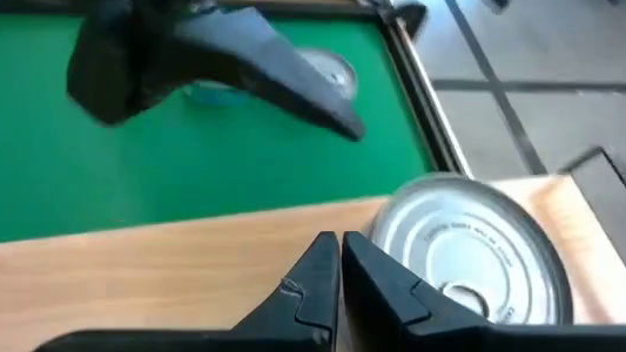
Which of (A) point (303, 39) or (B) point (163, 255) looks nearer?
(B) point (163, 255)

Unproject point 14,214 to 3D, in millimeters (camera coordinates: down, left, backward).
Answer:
(33, 254, -320)

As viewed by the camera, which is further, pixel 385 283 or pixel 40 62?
pixel 40 62

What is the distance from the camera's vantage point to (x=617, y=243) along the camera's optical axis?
0.25 m

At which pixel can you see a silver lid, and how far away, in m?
(471,259), 0.148 m

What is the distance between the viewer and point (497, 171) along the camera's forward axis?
1.60 meters

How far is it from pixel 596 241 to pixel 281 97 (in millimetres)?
236

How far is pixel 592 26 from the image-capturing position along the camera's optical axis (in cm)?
236.6

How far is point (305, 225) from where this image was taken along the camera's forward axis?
8.37 inches

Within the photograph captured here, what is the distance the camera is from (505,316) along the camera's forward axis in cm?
14.0

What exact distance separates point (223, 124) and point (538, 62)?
2.17 meters

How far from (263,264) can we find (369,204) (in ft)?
0.24

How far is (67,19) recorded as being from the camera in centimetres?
43.8

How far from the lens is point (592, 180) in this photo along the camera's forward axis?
0.26 metres

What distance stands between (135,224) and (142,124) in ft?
0.36

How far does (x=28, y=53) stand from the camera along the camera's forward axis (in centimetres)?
40.3

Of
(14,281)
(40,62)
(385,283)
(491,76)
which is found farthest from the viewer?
(491,76)

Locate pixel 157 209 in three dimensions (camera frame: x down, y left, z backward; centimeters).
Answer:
(3.1, 14.2, -34.7)
